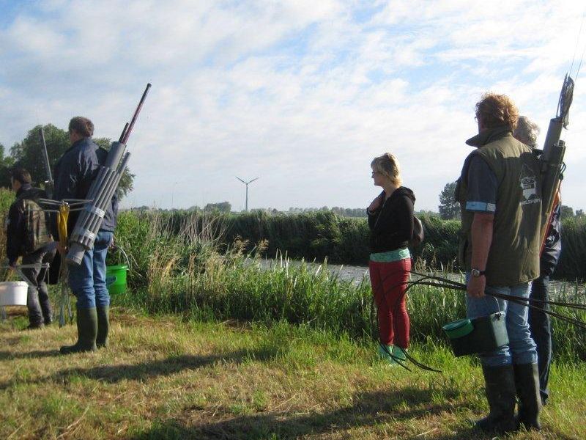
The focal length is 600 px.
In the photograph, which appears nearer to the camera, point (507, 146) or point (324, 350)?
point (507, 146)

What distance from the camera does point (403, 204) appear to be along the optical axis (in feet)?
17.2

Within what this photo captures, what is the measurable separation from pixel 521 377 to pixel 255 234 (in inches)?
1092

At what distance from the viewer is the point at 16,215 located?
705 centimetres

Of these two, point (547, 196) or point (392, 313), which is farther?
point (392, 313)

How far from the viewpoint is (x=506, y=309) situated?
363 cm

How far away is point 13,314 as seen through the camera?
805 centimetres

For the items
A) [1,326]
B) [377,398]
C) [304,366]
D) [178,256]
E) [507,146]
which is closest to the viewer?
[507,146]

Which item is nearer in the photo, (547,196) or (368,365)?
(547,196)

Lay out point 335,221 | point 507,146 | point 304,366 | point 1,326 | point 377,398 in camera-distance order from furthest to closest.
point 335,221, point 1,326, point 304,366, point 377,398, point 507,146

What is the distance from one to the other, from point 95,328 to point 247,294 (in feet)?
10.0

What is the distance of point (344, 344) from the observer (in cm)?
589

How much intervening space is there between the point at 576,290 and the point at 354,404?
12.6 feet

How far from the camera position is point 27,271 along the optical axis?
23.6 ft

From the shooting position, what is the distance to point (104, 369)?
5.04 m

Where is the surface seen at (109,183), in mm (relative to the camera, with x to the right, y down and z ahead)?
(-1669, -330, 5480)

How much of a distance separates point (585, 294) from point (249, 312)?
13.7 ft

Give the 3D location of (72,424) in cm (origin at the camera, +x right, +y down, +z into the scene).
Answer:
(-137, 127, 375)

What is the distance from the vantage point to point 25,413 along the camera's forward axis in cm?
390

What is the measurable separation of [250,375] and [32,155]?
31.4 metres

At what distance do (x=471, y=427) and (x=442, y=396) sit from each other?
56cm

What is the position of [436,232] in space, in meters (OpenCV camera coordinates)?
(5.62, 0.47, 23.55)

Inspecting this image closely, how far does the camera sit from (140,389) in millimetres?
4527
